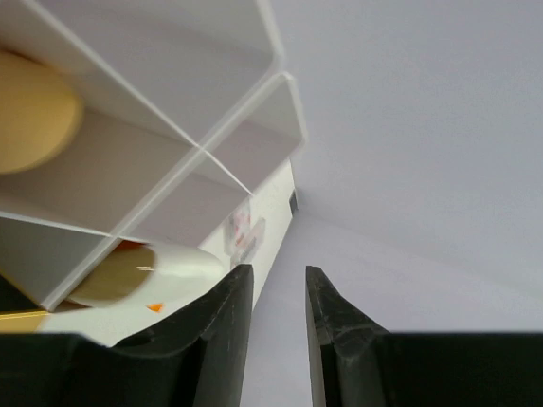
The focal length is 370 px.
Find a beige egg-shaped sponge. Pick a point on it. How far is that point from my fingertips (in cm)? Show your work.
Where the fingertips would meet: pixel (277, 273), depth ≈ 14.9 cm
Beige egg-shaped sponge: pixel (38, 108), depth ≈ 11.7 cm
Ahead = object depth − fingertip depth = 11.7 − 14.9 = -3.2 cm
Right of the fingertips ≈ -7.5 cm
Down from the fingertips ≈ -5.6 cm
Total distance = √(ahead² + right² + down²) = √((-3.2)² + (-7.5)² + (-5.6)²) = 9.9 cm
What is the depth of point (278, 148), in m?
0.257
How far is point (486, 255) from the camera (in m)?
0.805
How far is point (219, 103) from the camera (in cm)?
16.3
